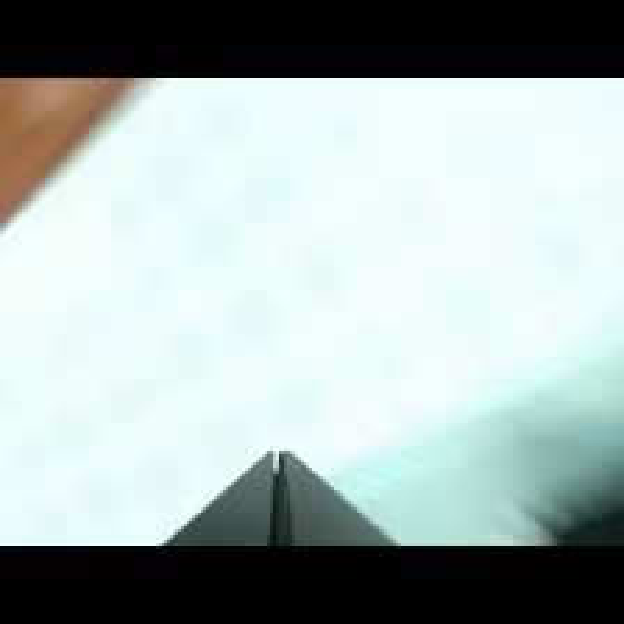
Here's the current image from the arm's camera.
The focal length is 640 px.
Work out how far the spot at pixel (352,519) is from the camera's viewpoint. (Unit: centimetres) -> About 14.4 cm.
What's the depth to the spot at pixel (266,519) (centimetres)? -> About 15.4 cm.
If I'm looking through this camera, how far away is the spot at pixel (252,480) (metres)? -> About 0.169 m.
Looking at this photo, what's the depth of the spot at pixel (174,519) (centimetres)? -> About 58.6 cm.
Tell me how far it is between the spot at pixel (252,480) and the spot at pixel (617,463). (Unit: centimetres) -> About 35.7 cm.
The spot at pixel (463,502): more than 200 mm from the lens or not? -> Yes.
